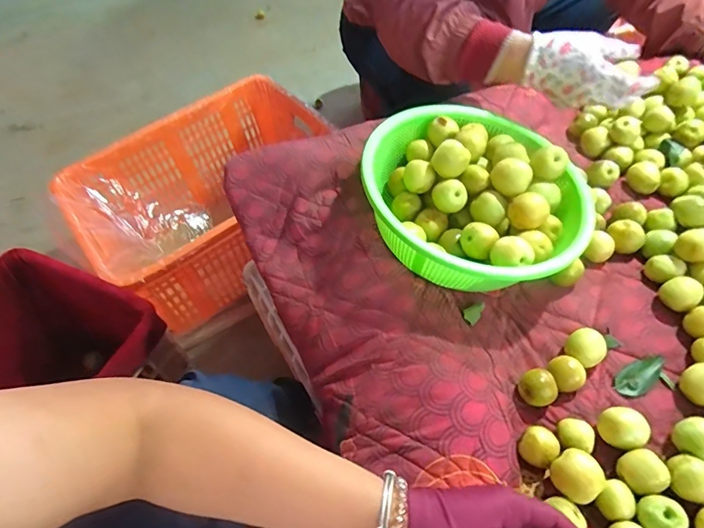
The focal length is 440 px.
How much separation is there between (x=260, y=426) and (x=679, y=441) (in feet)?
1.279

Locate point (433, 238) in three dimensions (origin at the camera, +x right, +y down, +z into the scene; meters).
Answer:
(0.099, -0.031, 0.540)

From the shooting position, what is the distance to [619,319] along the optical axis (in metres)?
0.508

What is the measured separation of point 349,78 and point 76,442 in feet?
5.777

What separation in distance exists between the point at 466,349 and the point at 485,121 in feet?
1.008

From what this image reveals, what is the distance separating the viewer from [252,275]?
2.144 ft

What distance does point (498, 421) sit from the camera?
435 millimetres

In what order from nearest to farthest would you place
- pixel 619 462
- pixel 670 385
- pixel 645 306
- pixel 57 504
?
1. pixel 57 504
2. pixel 619 462
3. pixel 670 385
4. pixel 645 306

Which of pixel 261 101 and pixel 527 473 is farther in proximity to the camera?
pixel 261 101

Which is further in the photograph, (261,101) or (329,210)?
(261,101)

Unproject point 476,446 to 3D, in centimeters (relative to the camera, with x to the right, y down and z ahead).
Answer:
(11.7, 17.3, 41.8)

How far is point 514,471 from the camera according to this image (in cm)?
41.5

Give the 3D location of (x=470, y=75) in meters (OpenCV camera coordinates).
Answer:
(0.165, -0.264, 0.620)

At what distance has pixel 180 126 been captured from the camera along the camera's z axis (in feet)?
3.427

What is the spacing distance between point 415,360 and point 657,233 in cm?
35.9

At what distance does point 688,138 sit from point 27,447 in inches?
32.25

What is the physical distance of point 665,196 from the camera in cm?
60.8

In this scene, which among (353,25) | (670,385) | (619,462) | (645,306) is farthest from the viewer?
(353,25)

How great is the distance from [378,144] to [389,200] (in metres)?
0.083

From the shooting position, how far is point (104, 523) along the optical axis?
1.089 ft

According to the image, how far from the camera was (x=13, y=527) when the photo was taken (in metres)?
0.242

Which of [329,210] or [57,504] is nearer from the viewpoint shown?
[57,504]

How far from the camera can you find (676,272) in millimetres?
513
